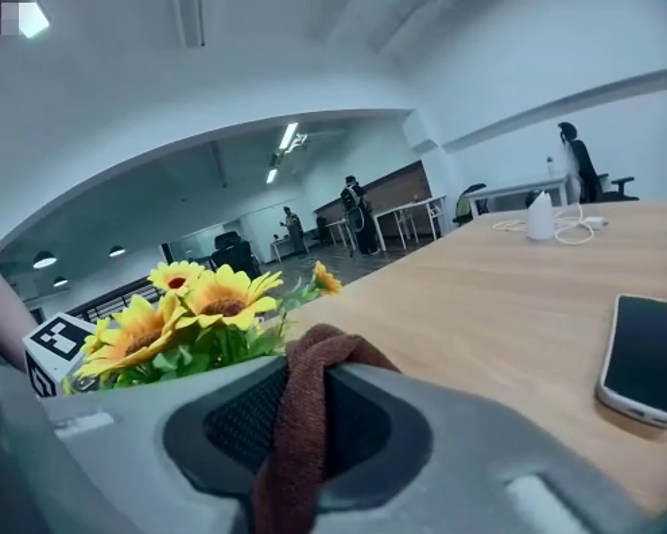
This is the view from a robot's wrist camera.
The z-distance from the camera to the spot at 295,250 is 4.734 meters.
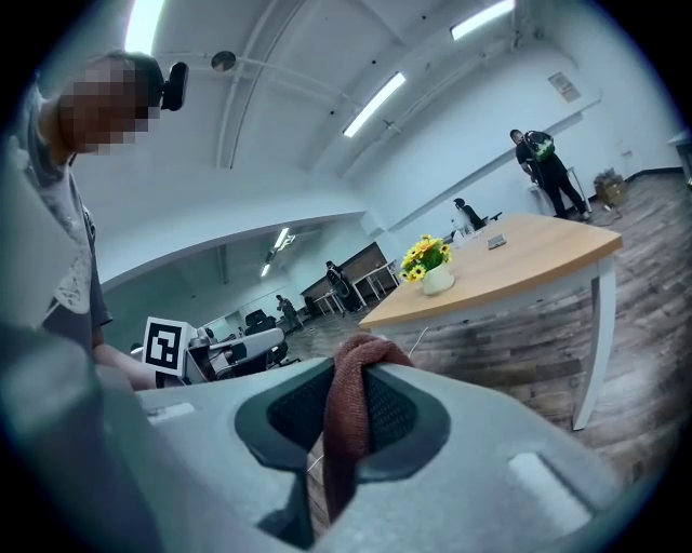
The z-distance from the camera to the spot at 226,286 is 4.809 meters.
